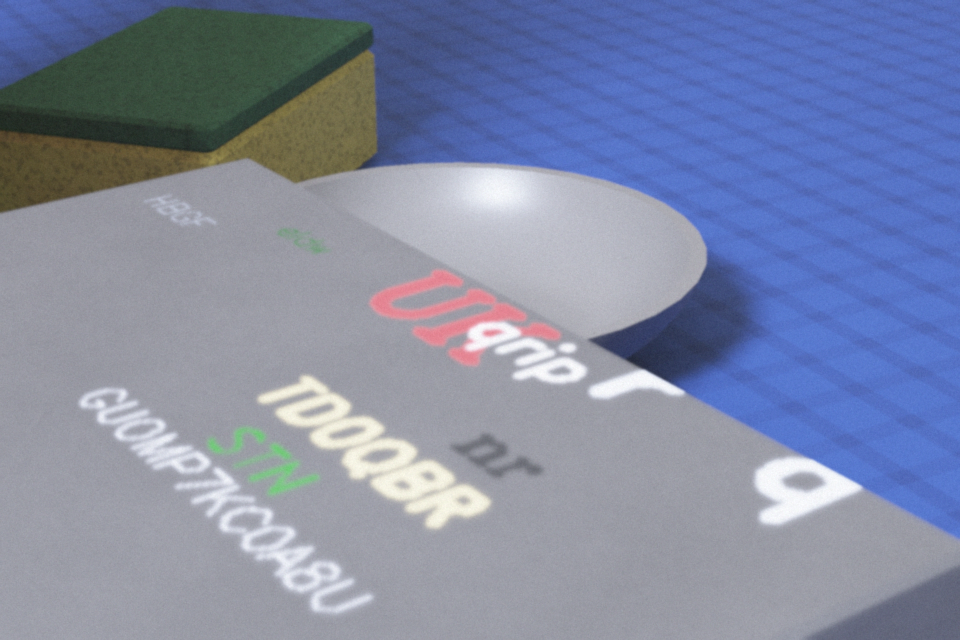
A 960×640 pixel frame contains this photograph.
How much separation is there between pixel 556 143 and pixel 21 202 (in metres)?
0.141

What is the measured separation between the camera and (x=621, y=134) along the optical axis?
45.9 centimetres

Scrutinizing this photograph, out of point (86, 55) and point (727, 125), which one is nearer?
point (86, 55)

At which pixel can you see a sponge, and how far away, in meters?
(191, 104), 0.369 meters

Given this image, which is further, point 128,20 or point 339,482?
point 128,20

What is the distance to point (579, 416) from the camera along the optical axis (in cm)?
17.2

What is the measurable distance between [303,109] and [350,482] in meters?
0.245

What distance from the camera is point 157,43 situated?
1.358 ft

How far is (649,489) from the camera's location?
0.159 metres

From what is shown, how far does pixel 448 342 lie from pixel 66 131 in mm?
201

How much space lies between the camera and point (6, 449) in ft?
0.549

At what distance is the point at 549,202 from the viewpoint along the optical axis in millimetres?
365

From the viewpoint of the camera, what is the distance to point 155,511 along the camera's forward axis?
156 mm

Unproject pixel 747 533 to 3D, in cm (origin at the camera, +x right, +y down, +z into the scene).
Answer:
(2.3, 1.8, 15.2)

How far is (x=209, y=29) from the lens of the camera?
425 mm

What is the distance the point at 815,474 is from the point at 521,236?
0.208m

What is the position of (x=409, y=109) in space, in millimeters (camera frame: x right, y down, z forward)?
(-19, -57, 480)

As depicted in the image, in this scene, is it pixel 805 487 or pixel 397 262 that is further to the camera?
pixel 397 262
